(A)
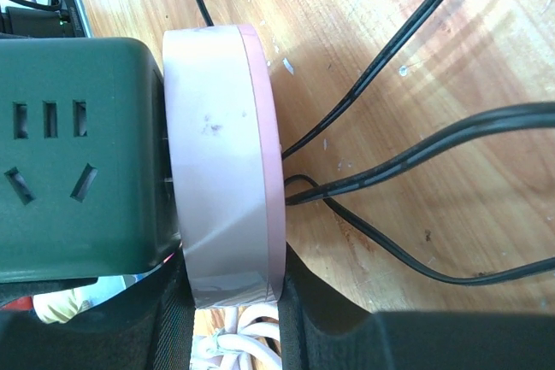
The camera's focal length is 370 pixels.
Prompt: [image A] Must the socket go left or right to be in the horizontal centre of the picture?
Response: right

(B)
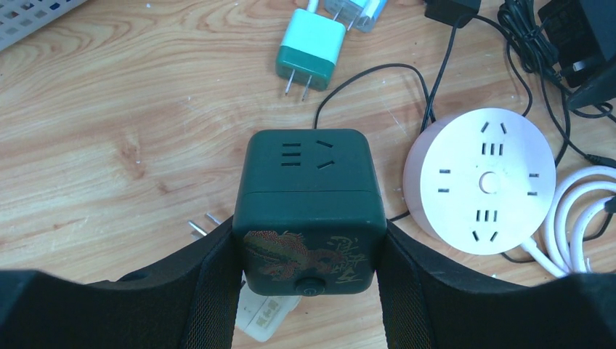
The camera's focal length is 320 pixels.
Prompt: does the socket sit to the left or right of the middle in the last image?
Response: right

